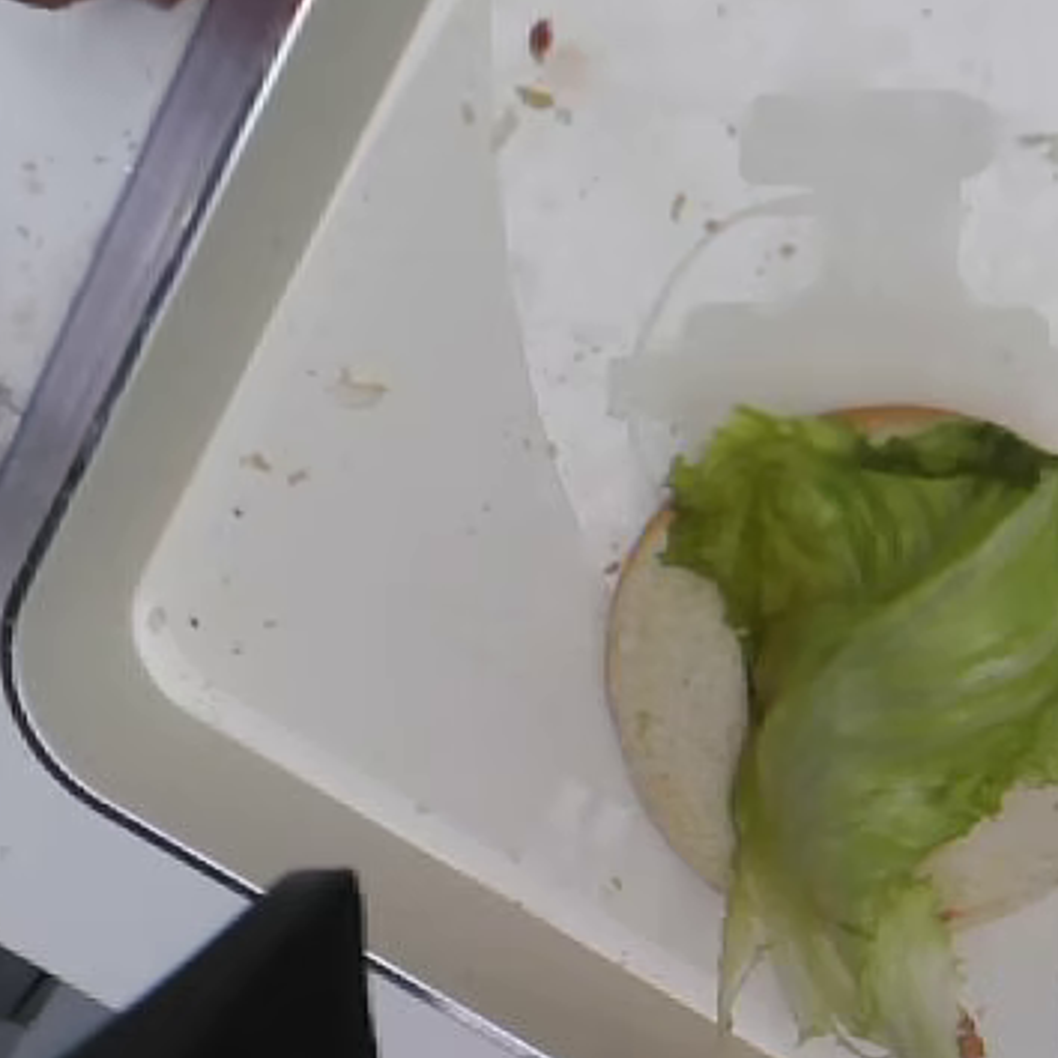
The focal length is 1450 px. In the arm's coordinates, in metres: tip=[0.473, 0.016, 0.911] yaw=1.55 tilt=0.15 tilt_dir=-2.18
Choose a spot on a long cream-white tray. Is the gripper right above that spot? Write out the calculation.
Long cream-white tray: pixel (330, 542)
Where the gripper would land: (810, 598)
Offset right in the image: about -0.087 m
Offset up in the image: about -0.002 m
Image right, in the arm's axes = (cos(yaw), sin(yaw)) = (cos(1.55), sin(1.55)) = (0.021, 1.000)
Image up, in the arm's axes = (-sin(yaw), cos(yaw)) = (-1.000, 0.021)
Move = offset right * image right + offset up * image up = -0.087 * (0.021, 1.000) + (-0.002) * (-1.000, 0.021) = (0.000, -0.087) m
New position = tip + move = (0.473, 0.016) + (0.000, -0.087) = (0.473, -0.071) m
Distance to move = sqrt(0.000^2 + (-0.087)^2) = 0.087 m
Lined up (within 0.02 m)? 0.087 >= 0.02, so no
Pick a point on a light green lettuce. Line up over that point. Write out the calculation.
Light green lettuce: pixel (913, 661)
Where the gripper would land: (810, 598)
Offset right in the image: about 0.015 m
Offset up in the image: about -0.006 m
Image right, in the arm's axes = (cos(yaw), sin(yaw)) = (cos(1.55), sin(1.55)) = (0.021, 1.000)
Image up, in the arm's axes = (-sin(yaw), cos(yaw)) = (-1.000, 0.021)
Move = offset right * image right + offset up * image up = 0.015 * (0.021, 1.000) + (-0.006) * (-1.000, 0.021) = (0.006, 0.015) m
New position = tip + move = (0.473, 0.016) + (0.006, 0.015) = (0.479, 0.031) m
Distance to move = sqrt(0.006^2 + 0.015^2) = 0.016 m
Lined up already (within 0.02 m)? 0.016 < 0.02, so yes
